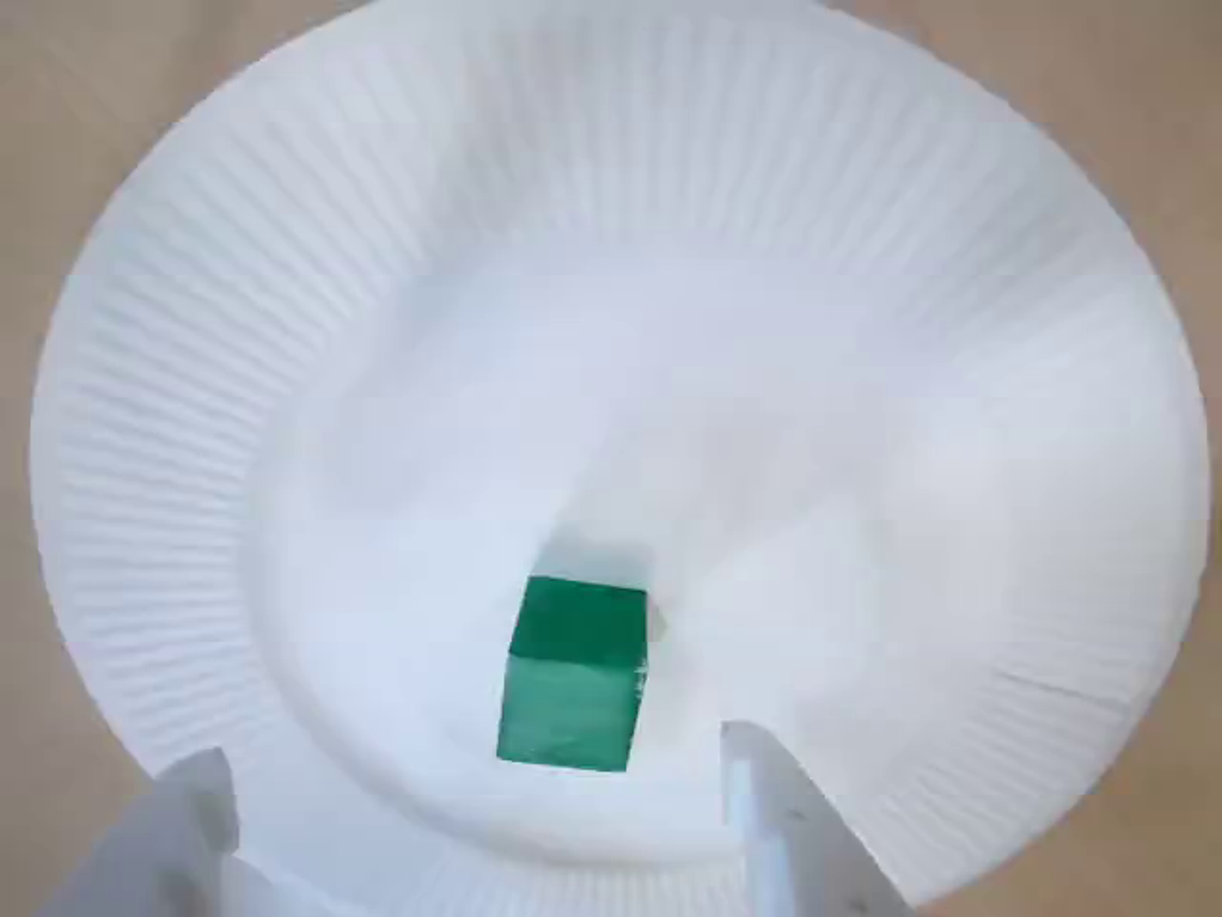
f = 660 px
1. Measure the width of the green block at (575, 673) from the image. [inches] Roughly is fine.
1 in
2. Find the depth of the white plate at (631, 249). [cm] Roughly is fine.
10 cm
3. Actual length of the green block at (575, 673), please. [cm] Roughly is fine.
3 cm
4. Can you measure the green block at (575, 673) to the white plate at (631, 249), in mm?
67 mm
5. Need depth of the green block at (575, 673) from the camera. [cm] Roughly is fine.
11 cm
